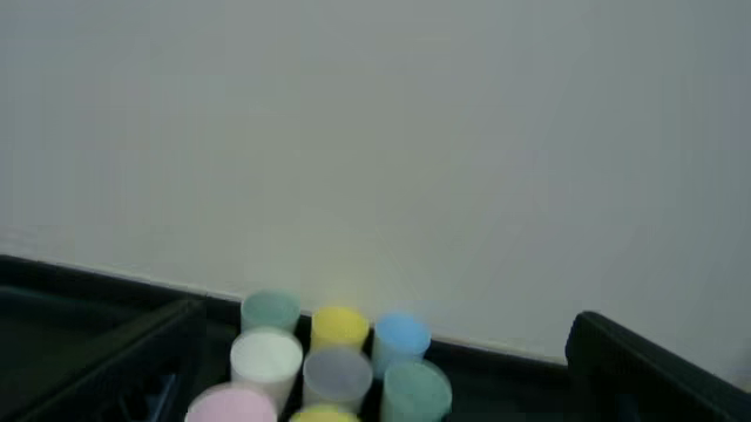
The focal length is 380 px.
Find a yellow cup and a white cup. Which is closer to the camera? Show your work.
Yellow cup: at (340, 322), depth: about 49.3 cm
White cup: at (266, 351), depth: about 42.1 cm
Depths: 42.1 < 49.3
Answer: white cup
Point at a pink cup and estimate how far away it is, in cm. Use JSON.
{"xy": [230, 402], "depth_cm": 34.2}
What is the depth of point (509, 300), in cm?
53.8
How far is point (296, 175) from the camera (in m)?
0.480
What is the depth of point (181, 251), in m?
0.519
